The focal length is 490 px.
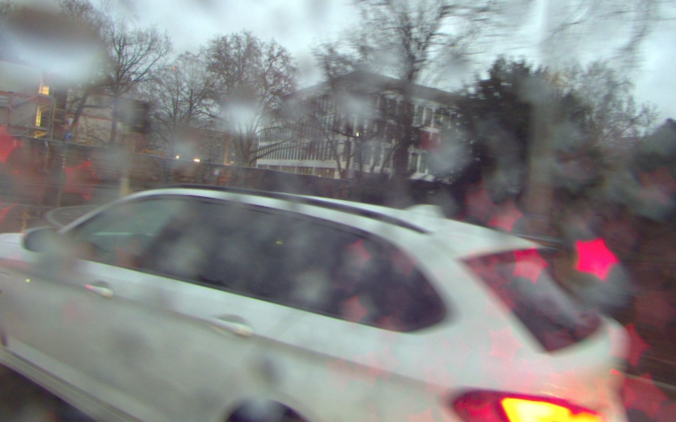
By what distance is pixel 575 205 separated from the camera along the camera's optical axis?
22.6 m

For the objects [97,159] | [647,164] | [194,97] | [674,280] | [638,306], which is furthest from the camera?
[194,97]

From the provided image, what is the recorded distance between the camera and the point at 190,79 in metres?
56.8

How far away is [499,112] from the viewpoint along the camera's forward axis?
2484cm

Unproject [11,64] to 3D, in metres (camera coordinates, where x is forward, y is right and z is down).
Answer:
(45.66, -29.27, -12.72)

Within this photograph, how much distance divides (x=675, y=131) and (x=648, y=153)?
2506mm

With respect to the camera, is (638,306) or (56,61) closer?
(638,306)

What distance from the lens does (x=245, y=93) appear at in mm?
57992

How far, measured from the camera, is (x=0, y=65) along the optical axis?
4536cm

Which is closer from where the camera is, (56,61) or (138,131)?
(138,131)

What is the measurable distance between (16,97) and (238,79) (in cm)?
2425

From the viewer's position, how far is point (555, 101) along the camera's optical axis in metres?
6.55

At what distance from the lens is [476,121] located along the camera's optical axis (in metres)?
23.8

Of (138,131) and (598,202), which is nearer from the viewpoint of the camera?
(138,131)

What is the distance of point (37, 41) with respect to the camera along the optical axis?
65.6m

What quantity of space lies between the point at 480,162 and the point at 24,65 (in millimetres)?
42752

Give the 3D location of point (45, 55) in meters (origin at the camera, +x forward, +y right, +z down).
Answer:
(69.42, -40.05, -20.60)

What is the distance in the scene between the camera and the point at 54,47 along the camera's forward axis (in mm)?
66740

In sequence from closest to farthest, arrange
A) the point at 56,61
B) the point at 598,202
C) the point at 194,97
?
the point at 598,202
the point at 194,97
the point at 56,61

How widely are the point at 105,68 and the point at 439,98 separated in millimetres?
28103

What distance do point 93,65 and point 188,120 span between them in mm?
29455

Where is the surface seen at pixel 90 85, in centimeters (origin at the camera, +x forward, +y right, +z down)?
(3200, -1564, -770)

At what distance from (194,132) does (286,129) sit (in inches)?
707
